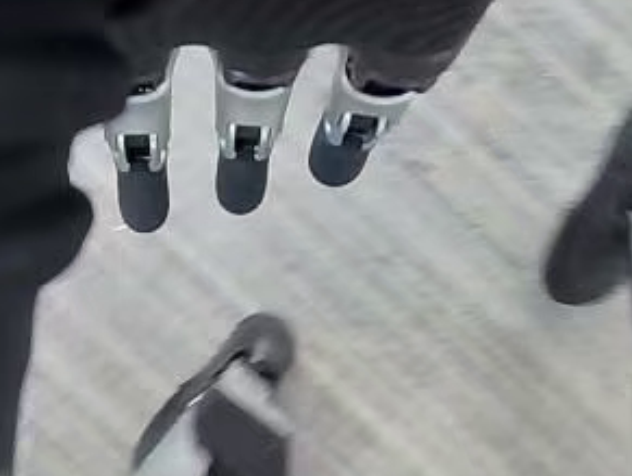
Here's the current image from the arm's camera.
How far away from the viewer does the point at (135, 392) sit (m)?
0.56 m.
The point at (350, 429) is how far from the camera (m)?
0.60 m.
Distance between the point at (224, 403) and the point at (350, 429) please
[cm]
26 cm.
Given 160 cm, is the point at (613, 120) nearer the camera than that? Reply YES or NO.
YES.
